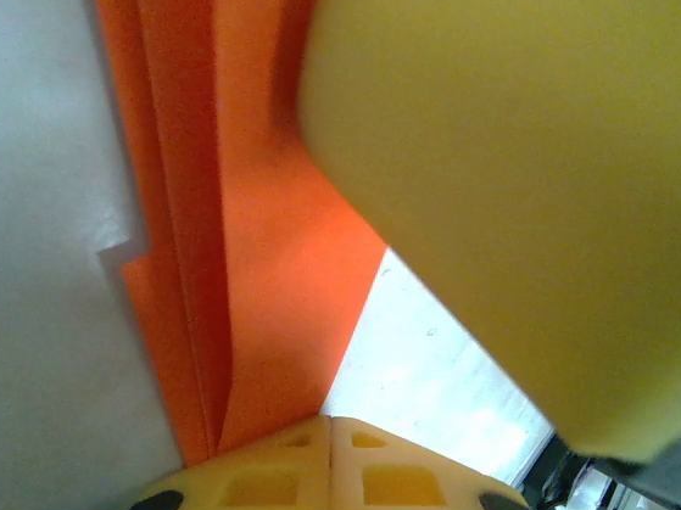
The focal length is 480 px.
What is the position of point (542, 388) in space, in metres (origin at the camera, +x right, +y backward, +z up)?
(0.015, -0.035, -0.010)

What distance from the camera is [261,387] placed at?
0.073 meters

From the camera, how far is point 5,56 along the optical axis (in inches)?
1.53

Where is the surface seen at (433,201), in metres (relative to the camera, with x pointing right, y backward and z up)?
(0.007, -0.035, 0.004)

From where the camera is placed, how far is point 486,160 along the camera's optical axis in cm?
3.1

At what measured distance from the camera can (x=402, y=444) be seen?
78 mm

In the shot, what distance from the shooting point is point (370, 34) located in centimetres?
3.3

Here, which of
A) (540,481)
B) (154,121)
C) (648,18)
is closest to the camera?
(648,18)

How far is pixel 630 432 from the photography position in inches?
1.27

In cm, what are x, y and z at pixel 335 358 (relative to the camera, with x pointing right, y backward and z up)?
(-0.1, -8.6, -1.9)

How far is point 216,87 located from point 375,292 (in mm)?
54

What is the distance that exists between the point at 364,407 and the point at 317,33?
0.083 metres

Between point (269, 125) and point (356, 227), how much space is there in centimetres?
2.4

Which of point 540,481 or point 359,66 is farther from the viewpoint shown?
point 540,481

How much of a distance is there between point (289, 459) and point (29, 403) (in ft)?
0.125

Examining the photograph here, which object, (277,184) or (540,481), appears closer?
(277,184)

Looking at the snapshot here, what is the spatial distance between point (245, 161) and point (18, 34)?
2.3cm

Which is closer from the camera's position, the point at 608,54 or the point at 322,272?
the point at 608,54

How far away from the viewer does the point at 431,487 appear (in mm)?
69

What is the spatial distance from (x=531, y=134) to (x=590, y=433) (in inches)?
0.83

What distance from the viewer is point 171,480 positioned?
0.066 metres

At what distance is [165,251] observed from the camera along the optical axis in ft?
0.181

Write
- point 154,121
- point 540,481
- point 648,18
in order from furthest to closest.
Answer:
point 540,481 → point 154,121 → point 648,18
